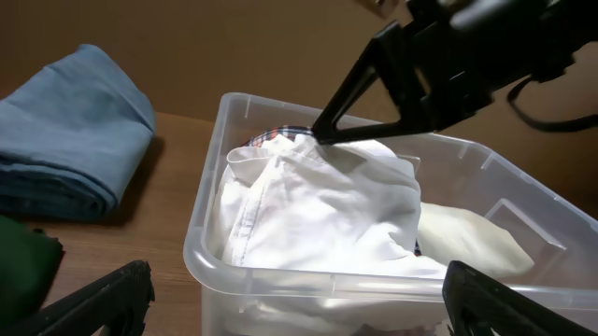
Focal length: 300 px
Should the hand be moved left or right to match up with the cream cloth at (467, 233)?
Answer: right
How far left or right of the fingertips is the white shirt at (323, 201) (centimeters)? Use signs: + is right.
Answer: 1.7
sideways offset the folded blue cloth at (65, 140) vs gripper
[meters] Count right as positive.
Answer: -0.255
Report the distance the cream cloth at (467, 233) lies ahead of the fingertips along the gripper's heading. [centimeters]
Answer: 22.0
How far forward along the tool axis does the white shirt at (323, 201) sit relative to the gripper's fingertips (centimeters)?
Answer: 11.4
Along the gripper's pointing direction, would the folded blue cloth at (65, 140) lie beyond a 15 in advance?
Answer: no
